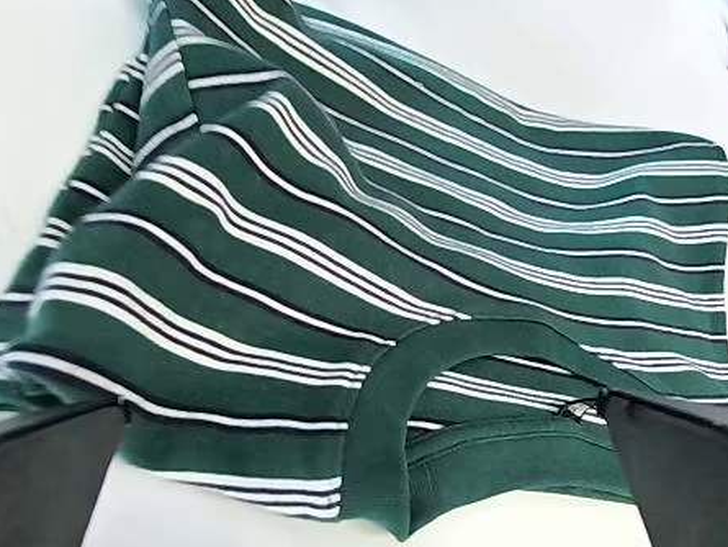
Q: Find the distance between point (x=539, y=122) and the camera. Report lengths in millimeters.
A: 313 mm, roughly.
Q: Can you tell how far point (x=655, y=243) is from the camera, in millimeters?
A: Looks like 280 mm.
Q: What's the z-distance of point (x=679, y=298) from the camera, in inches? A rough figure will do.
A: 11 in from the camera.
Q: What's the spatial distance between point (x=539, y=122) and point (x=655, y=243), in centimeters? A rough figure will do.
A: Roughly 10 cm in a straight line.
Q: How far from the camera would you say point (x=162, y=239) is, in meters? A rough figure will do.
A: Around 0.13 m.
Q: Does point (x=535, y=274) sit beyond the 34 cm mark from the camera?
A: No
